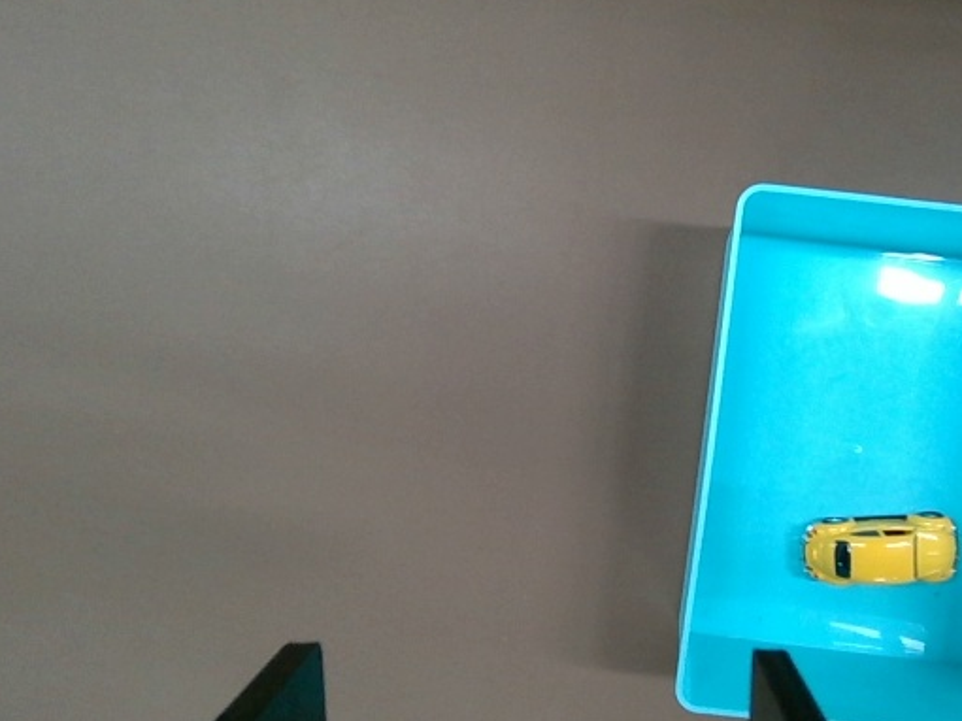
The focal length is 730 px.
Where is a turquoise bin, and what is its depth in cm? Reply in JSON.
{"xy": [923, 353], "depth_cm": 50.9}
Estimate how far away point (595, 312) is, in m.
0.52
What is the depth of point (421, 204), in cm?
51.4
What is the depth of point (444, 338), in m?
0.52
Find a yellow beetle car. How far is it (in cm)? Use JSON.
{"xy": [847, 548], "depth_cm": 49.3}
